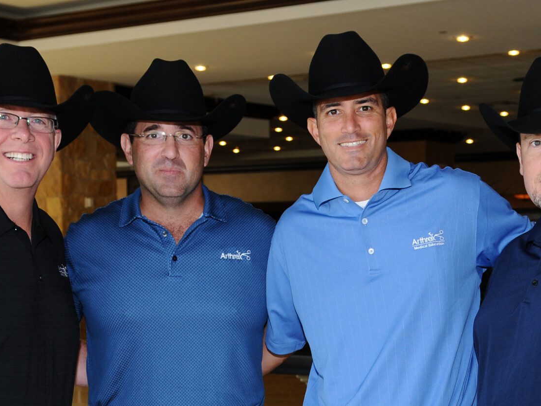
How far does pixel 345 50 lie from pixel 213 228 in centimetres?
66

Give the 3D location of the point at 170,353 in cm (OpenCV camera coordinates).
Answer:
(-29, 43, 250)

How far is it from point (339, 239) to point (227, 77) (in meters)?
6.99

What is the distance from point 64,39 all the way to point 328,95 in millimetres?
5666

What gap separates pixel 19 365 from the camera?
2.14 meters

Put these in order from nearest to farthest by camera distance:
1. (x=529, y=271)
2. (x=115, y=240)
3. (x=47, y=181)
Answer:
(x=529, y=271), (x=115, y=240), (x=47, y=181)

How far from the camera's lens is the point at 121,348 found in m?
2.52

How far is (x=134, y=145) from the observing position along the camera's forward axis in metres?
2.71

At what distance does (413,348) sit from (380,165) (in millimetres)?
535

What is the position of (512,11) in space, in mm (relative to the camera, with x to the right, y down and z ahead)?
(1756, -1389, 6292)

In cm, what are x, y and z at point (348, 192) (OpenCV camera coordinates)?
(23, -3, 254)

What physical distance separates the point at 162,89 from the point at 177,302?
66cm

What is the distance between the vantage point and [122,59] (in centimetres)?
826

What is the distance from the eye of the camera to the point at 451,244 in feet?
7.82

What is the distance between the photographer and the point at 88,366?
265 centimetres

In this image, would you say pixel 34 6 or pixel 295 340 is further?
pixel 34 6

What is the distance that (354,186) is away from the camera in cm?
252

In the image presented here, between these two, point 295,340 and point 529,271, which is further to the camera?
point 295,340

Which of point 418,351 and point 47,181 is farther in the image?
point 47,181

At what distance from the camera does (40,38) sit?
7797 millimetres

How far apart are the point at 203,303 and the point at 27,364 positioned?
558 mm

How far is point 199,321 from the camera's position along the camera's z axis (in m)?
2.52

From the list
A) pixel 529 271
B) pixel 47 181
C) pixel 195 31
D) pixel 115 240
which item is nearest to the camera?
pixel 529 271
